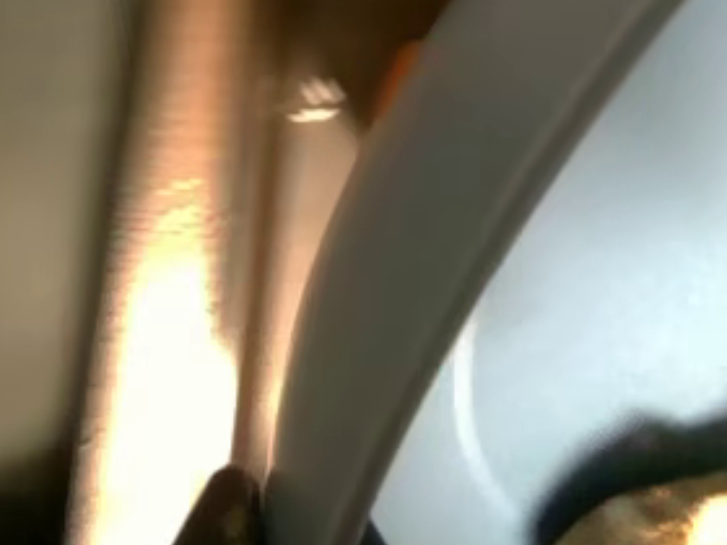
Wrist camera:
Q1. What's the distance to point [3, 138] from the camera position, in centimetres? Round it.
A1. 19 centimetres

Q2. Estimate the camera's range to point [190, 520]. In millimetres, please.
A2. 79 millimetres

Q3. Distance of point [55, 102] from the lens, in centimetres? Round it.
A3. 19 centimetres

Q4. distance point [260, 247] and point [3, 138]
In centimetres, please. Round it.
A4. 7 centimetres

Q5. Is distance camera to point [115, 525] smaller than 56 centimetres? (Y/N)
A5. Y

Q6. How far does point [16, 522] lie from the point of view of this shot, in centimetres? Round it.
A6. 23 centimetres

